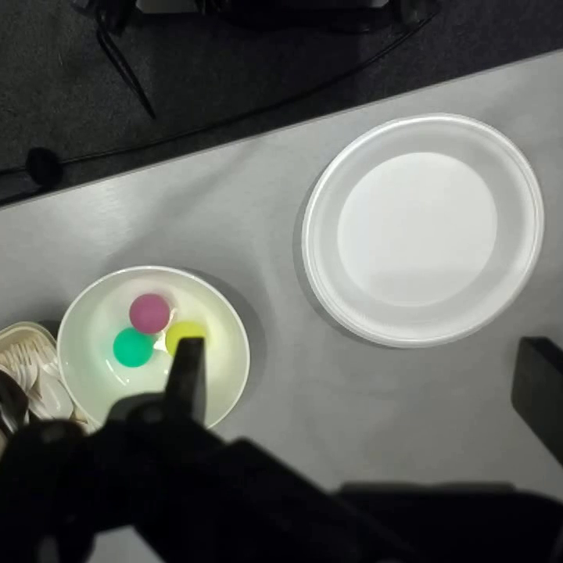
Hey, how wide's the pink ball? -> 40 mm
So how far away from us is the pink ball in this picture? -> 545 mm
